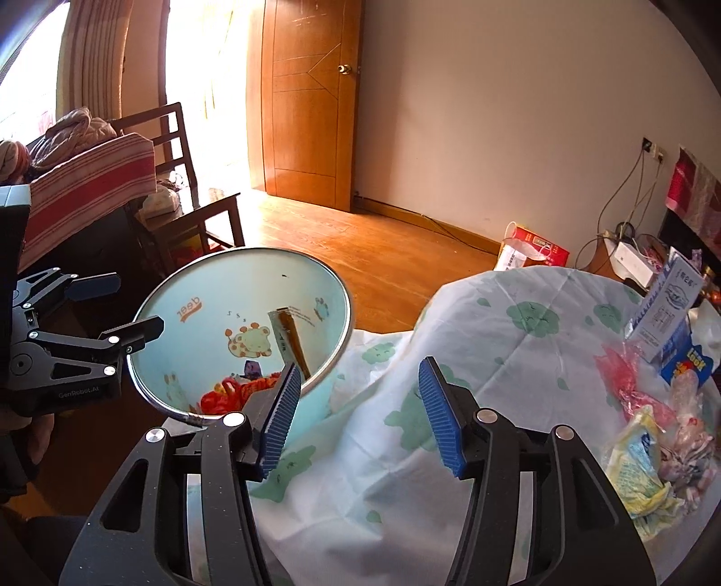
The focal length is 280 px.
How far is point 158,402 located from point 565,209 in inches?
67.95

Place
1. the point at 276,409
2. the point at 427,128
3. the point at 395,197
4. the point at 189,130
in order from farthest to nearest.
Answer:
the point at 189,130 → the point at 395,197 → the point at 427,128 → the point at 276,409

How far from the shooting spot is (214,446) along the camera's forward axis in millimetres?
61

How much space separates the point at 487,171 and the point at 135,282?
1776mm

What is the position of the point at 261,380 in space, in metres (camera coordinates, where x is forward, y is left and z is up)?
(0.336, 0.124, -0.111)

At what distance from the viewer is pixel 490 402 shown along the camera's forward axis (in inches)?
6.33

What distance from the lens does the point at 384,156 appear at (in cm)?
157.3

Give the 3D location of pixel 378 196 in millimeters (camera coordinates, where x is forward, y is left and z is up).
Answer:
(1761, -147, 657)

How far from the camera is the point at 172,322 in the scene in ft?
0.872

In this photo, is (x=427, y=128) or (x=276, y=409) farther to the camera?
(x=427, y=128)

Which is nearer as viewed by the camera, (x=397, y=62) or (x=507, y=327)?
(x=507, y=327)

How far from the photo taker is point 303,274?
317 mm

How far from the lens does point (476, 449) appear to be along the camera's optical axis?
0.215 feet

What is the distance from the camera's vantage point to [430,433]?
14.3cm

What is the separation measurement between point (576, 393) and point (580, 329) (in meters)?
0.089

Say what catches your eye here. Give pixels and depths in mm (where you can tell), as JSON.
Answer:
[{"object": "yellow-green wrapper", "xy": [640, 464]}, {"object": "milk carton", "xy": [667, 316]}, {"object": "pinkish bag", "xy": [690, 428]}, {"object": "bin", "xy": [203, 289], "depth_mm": 301}, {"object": "blue box", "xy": [685, 361]}, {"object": "tablecloth", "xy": [496, 361], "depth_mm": 187}]

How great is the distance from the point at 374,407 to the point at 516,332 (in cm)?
13.8

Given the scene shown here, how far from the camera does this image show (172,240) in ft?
3.491
